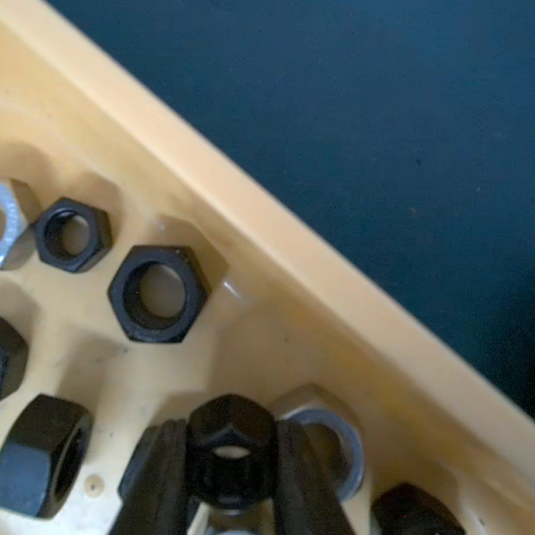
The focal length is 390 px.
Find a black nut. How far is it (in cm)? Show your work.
Location: (232, 431)
Edge pixels: (186, 450), (275, 453)
Span in the image = √((275 − 186)² + (453 − 450)²) = 89 px
Physical span ≈ 1.9 cm
Depth = focal length × physical span ÷ span in the image = 390 × 1.9 ÷ 89 = 8.3 cm
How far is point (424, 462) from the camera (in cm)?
10.2
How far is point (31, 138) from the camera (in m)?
0.118
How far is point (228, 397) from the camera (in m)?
0.091
